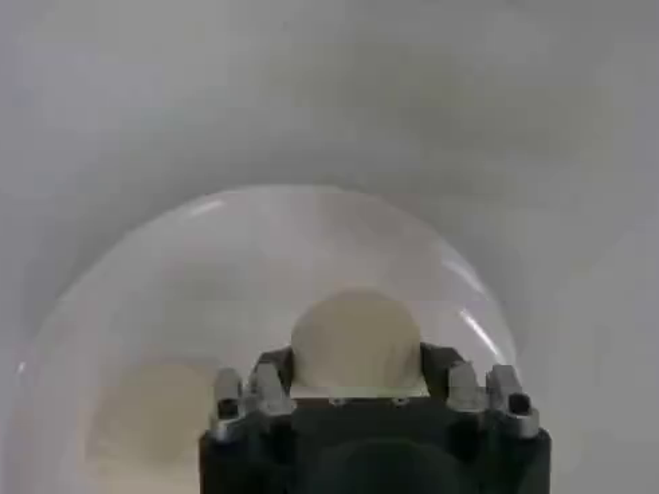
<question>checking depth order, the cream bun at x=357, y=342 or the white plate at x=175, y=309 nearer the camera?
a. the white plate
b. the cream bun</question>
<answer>b</answer>
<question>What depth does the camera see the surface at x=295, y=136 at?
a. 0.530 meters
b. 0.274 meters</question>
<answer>b</answer>
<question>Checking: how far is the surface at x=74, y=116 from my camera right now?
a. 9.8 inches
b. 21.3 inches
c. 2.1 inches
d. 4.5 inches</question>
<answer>a</answer>
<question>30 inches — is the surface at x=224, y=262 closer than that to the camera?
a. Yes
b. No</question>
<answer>a</answer>
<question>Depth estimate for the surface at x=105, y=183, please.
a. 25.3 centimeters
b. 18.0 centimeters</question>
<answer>a</answer>
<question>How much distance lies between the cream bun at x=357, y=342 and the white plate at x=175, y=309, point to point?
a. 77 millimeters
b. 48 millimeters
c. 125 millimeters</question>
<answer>c</answer>
